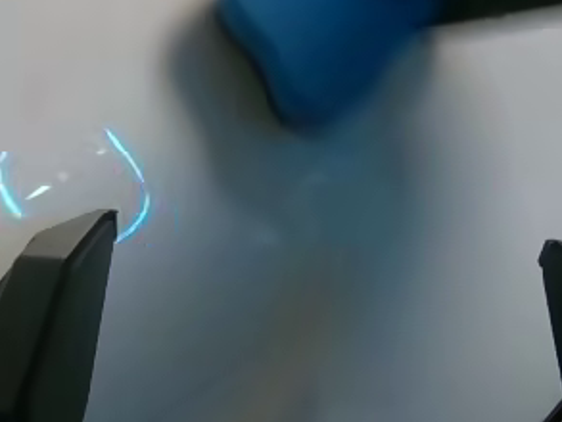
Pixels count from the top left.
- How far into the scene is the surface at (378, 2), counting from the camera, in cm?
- Approximately 16.5 centimeters
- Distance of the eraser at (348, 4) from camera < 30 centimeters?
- Yes
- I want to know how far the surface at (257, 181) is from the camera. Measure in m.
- Approximately 0.167 meters
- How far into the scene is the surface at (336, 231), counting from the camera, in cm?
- Approximately 17.9 centimeters
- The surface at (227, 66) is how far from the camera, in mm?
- Approximately 164 millimeters
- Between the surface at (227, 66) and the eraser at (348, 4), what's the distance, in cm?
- Approximately 2.9 centimeters
